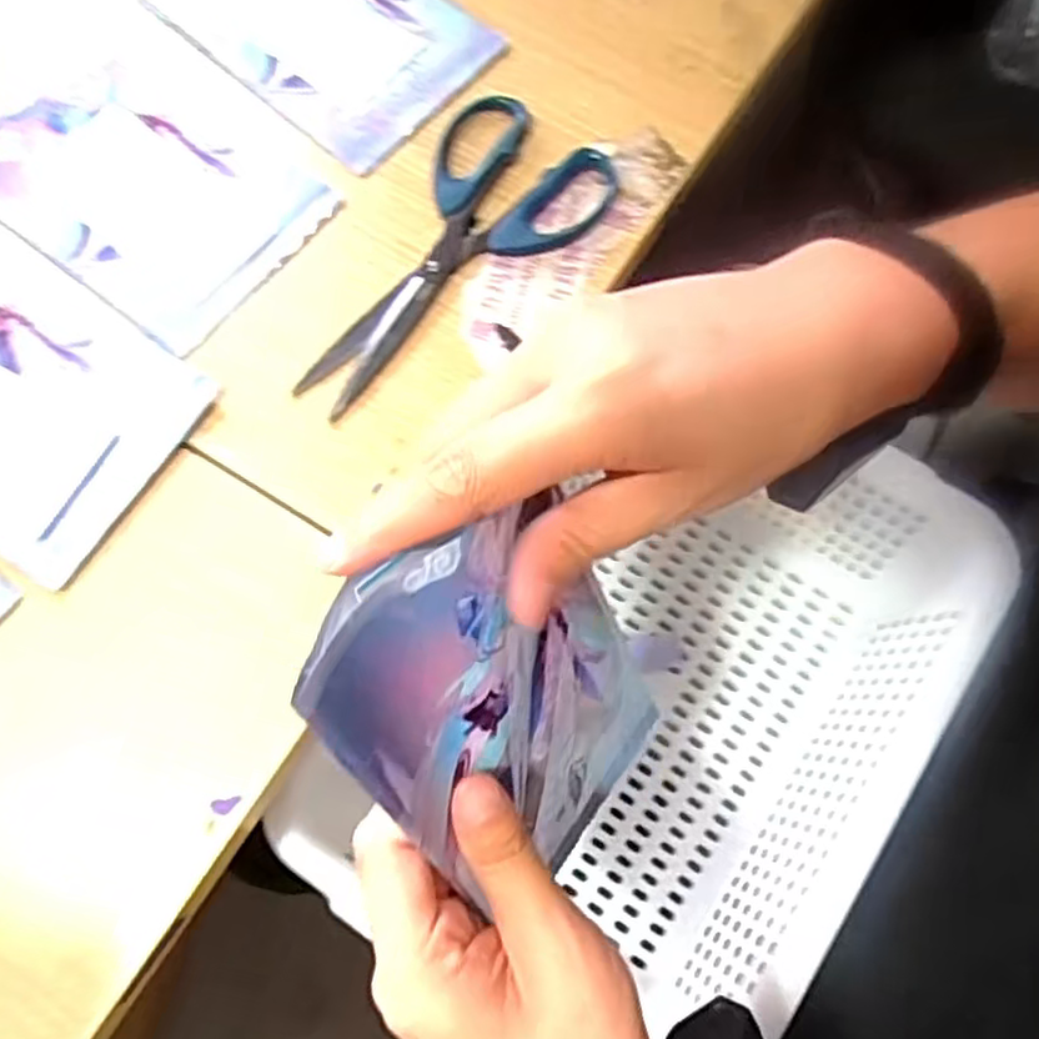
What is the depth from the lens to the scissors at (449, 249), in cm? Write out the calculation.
Edge pixels: (525, 106), (332, 423)
Physical size across the view ~ 19.0 cm
Apparent size = sqrt((525 - 332)**2 + (423 - 106)**2) = 371 px
Focal length ~ 870 px
Distance = focal length * physical size / apparent size = 870 * 19.0 / 371 = 44.6 cm
